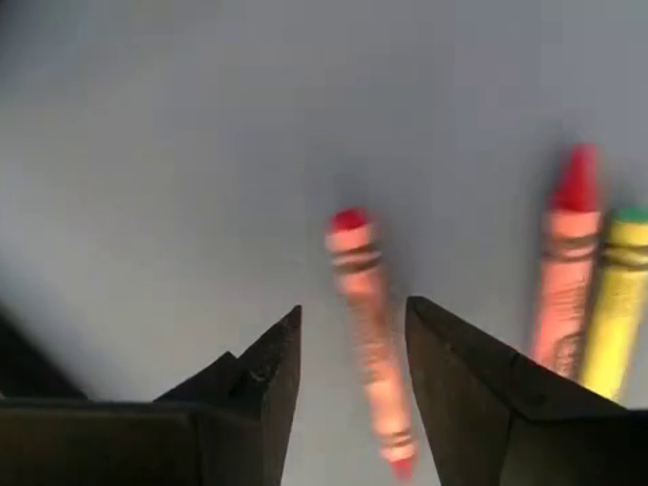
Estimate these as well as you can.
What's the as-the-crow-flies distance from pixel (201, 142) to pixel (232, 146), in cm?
0.8 centimetres.
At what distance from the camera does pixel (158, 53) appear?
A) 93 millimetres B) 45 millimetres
A)
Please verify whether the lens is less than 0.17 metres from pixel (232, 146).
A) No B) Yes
B)
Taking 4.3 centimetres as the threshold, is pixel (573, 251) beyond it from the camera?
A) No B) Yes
B)
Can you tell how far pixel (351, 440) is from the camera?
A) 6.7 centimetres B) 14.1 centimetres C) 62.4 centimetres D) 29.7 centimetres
B)
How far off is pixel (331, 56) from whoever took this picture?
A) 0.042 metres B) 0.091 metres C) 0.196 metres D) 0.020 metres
B)
